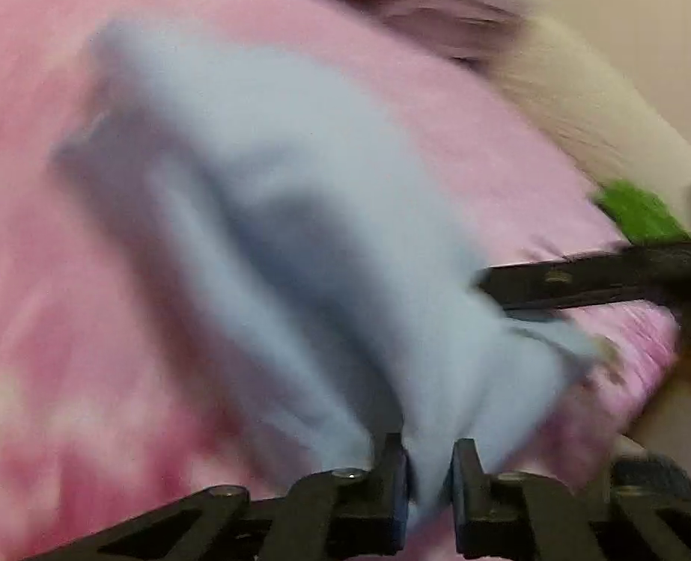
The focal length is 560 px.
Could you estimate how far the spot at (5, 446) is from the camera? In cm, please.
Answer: Roughly 10.9 centimetres
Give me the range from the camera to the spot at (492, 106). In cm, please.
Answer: Roughly 115.3 centimetres
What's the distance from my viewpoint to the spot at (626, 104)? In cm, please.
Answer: Roughly 125.4 centimetres
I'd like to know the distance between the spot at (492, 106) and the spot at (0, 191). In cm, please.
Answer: Roughly 113.2 centimetres
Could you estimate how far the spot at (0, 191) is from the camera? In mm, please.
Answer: Roughly 168 millimetres
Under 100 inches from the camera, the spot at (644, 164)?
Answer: Yep
